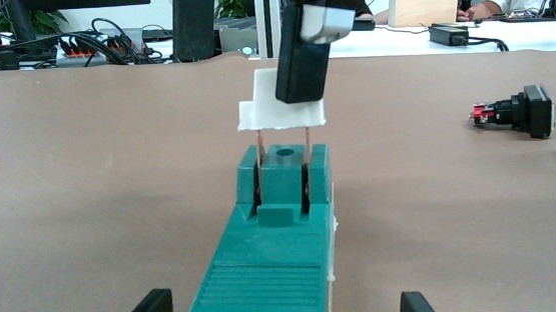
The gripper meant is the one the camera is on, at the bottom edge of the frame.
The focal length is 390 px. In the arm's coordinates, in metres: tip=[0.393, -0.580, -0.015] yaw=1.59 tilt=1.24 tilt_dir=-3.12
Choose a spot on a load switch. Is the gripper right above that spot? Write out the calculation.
Load switch: at (273, 291)
Going straight down, the gripper lands at: (287, 310)
Offset right in the image ≈ -0.002 m
Offset up in the image ≈ -0.027 m (measured in the arm's xy plane; from this camera angle, the point appears above the landing spot)
Image right, in the arm's axes = (cos(yaw), sin(yaw)) = (cos(1.59), sin(1.59)) = (-0.019, 1.000)
Image up, in the arm's axes = (-sin(yaw), cos(yaw)) = (-1.000, -0.019)
Move = offset right * image right + offset up * image up = -0.002 * (-0.019, 1.000) + (-0.027) * (-1.000, -0.019) = (0.027, -0.001) m
Goal = tip + move = (0.393, -0.580) + (0.027, -0.001) = (0.420, -0.581) m
Length of the move = sqrt(0.027^2 + (-0.001)^2) = 0.027 m
Lined up (within 0.02 m)? 0.027 >= 0.02, so no
